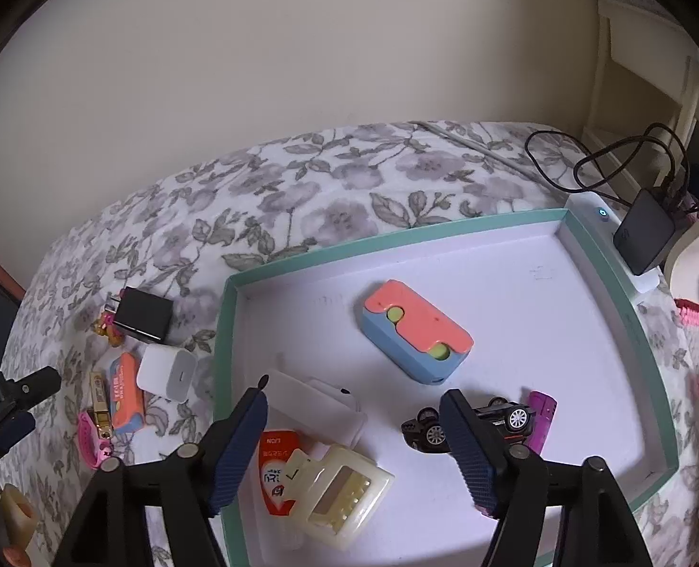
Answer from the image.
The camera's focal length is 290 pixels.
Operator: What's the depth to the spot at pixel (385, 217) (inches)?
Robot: about 10.0 inches
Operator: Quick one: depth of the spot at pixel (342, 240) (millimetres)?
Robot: about 248 millimetres
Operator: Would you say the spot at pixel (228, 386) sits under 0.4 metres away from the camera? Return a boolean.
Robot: true
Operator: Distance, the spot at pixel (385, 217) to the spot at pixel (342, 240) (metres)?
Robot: about 0.044 metres
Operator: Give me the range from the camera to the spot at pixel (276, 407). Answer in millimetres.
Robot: about 130 millimetres
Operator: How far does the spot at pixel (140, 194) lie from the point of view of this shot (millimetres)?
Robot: about 430 millimetres
